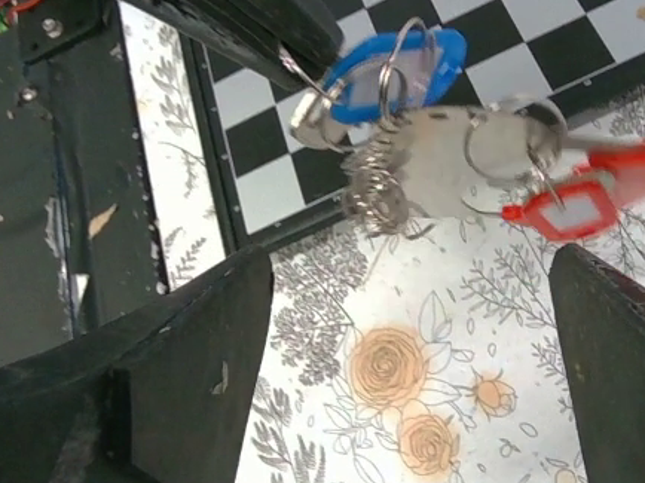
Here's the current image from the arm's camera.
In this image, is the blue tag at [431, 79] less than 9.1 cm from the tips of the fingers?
Yes.

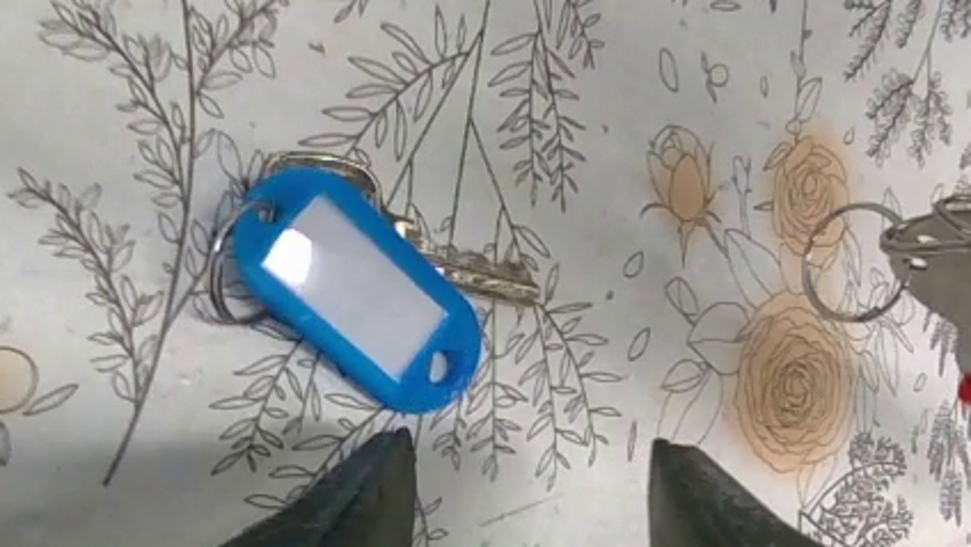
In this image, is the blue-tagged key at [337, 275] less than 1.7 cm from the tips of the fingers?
No.

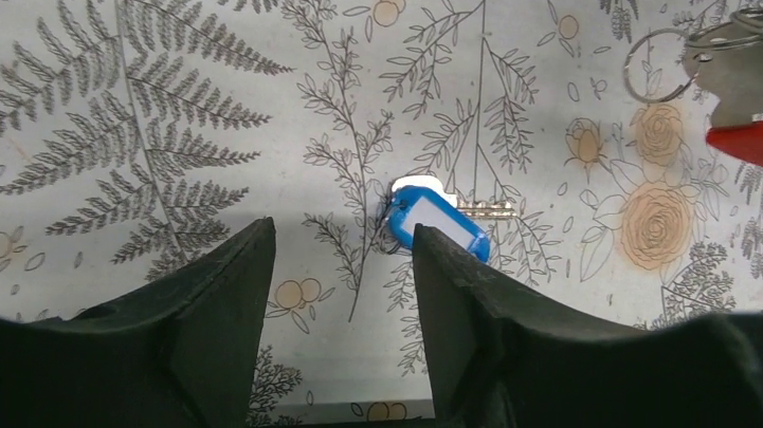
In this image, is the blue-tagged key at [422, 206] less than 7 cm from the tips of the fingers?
Yes.

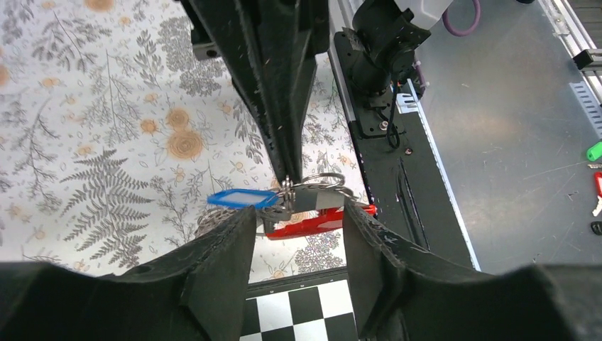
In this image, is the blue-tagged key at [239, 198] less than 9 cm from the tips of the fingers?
Yes.

